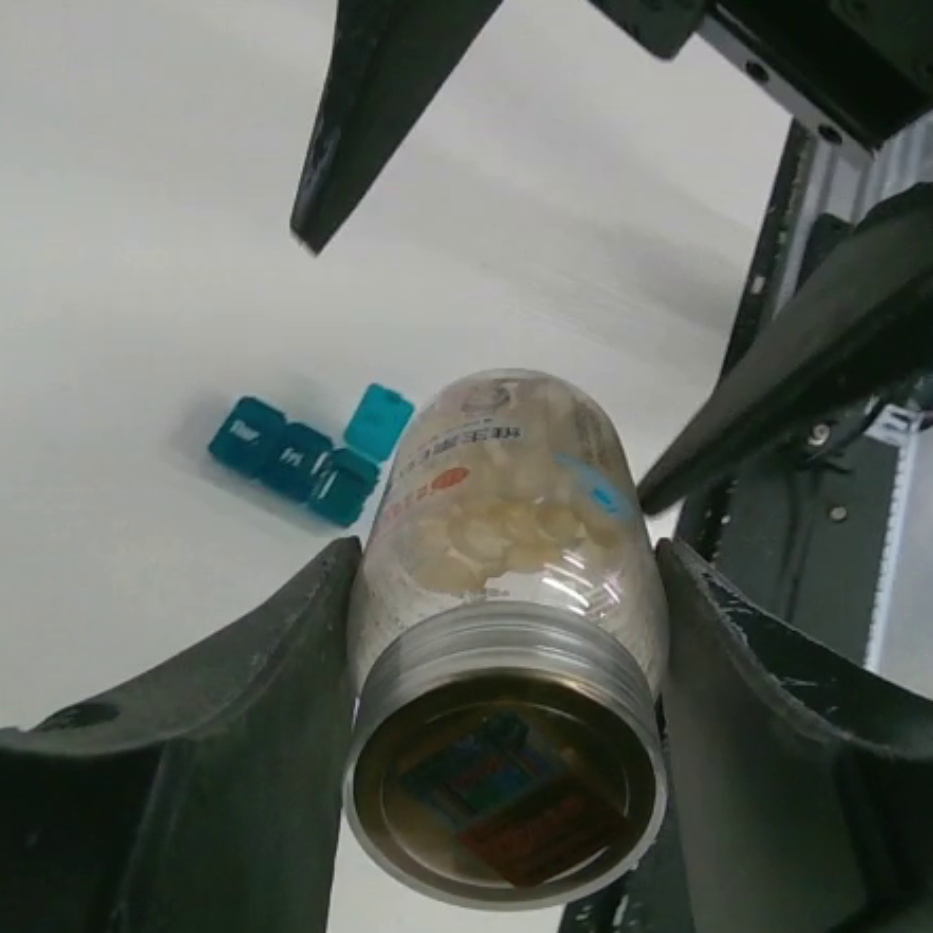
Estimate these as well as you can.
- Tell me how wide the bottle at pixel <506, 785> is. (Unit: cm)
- 4.6 centimetres wide.
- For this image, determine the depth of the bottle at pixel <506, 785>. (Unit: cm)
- 10.6 centimetres, roughly.
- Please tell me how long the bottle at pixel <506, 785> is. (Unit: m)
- Maybe 0.093 metres.
